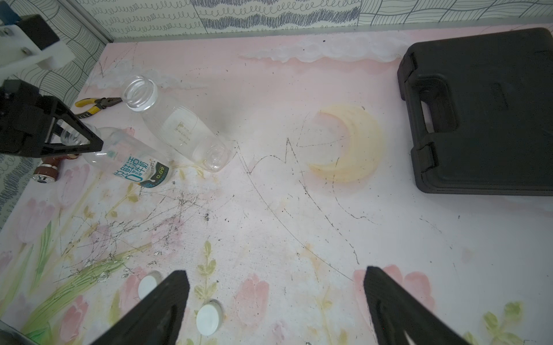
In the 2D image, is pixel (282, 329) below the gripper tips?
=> Yes.
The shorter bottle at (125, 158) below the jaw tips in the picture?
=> No.
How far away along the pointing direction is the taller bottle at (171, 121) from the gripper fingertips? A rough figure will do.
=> Still 20 centimetres.
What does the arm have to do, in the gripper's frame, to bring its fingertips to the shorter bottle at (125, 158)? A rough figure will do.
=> Move 24 centimetres left, 4 centimetres down and 22 centimetres forward.
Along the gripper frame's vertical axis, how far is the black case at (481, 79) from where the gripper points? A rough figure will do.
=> For the arm to point straight at the black case at (481, 79), its up/down shift in the gripper's frame is 7 centimetres up.
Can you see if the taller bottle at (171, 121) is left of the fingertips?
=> Yes.
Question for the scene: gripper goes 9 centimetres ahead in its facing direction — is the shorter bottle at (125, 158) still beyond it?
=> Yes.
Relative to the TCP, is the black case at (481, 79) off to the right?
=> Yes.
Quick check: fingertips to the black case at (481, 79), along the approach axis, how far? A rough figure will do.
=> I'd say 25 centimetres.
